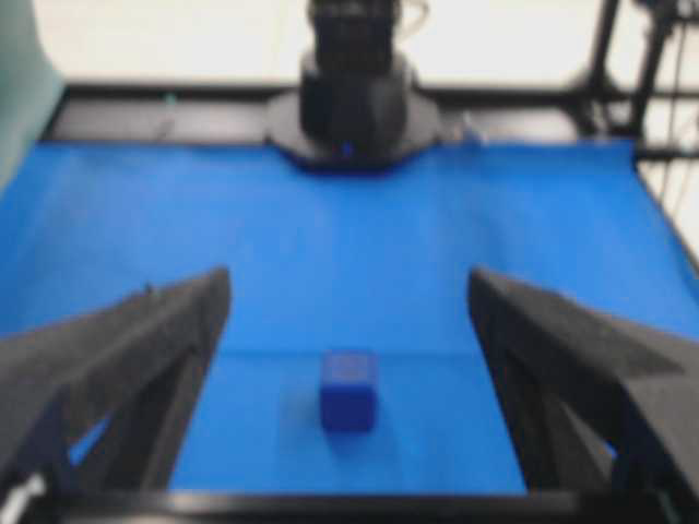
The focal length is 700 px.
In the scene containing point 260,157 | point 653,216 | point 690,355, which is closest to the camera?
point 690,355

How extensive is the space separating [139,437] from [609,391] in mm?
84

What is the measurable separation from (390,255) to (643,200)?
0.930 ft

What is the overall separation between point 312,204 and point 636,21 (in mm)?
787

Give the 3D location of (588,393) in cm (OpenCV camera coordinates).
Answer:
(3.5, 1.9, 9.7)

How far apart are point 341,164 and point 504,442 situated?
1.200ft

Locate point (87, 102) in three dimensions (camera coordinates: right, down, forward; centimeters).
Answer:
(-32.4, -20.1, 89.9)

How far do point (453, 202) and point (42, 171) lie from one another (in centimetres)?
44.1

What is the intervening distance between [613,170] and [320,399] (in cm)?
47.2

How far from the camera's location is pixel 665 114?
35.09 inches

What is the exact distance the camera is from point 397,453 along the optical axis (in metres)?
0.46

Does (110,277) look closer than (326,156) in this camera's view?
Yes

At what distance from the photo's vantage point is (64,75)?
0.94 meters

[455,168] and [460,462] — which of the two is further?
[455,168]

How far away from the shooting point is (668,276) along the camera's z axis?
0.61m

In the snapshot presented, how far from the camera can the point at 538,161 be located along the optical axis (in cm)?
76.3

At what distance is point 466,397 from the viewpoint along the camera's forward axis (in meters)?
0.50

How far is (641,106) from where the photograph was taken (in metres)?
0.83

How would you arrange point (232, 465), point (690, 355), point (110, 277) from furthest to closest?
point (110, 277) > point (232, 465) > point (690, 355)

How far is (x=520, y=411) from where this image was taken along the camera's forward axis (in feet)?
0.43

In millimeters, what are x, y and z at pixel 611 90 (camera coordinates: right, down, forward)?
(356, -218, 903)

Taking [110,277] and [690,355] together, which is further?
[110,277]

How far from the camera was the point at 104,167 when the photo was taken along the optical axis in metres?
0.76
